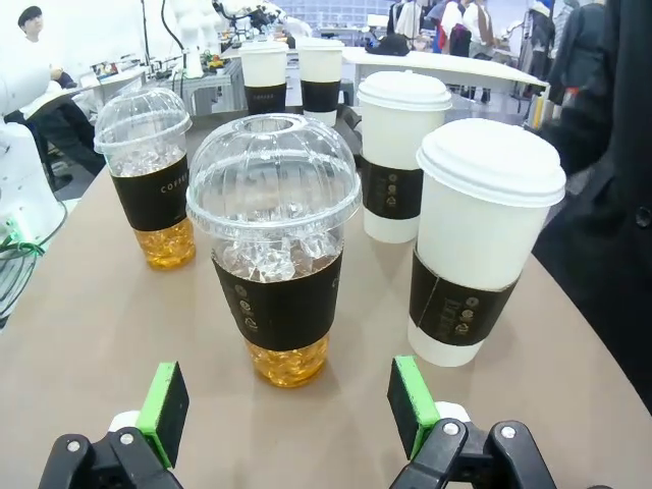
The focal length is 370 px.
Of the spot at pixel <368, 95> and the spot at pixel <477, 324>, the spot at pixel <368, 95> is higher.
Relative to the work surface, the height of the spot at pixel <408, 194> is 65 mm.
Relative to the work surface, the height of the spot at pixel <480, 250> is 117 mm.
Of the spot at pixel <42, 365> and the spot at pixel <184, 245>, the spot at pixel <184, 245> is higher.
